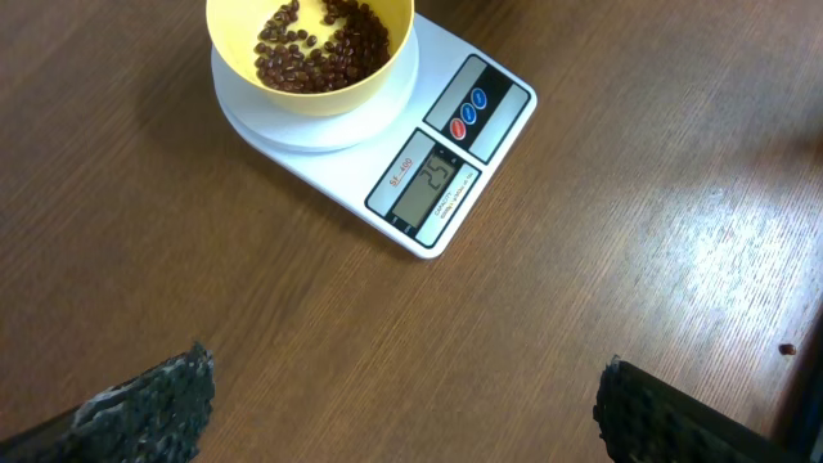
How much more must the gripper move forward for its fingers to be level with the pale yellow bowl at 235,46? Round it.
~20 centimeters.
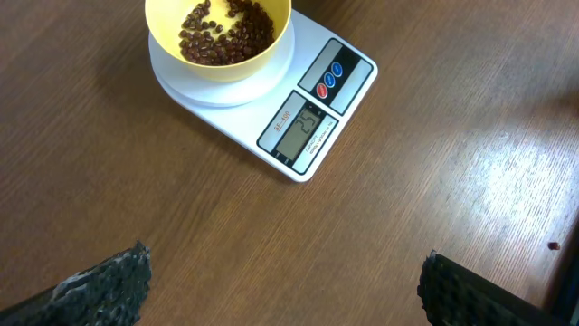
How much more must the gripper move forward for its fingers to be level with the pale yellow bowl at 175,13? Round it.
~23 centimeters.
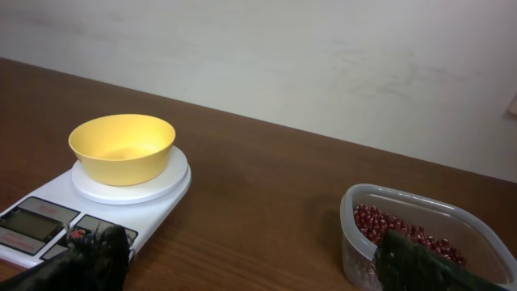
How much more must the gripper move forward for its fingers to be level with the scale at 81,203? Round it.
~17 centimeters.
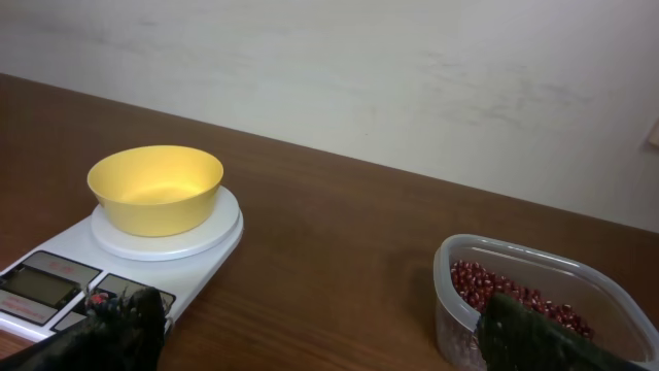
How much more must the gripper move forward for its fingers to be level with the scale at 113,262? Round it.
~17 centimeters.
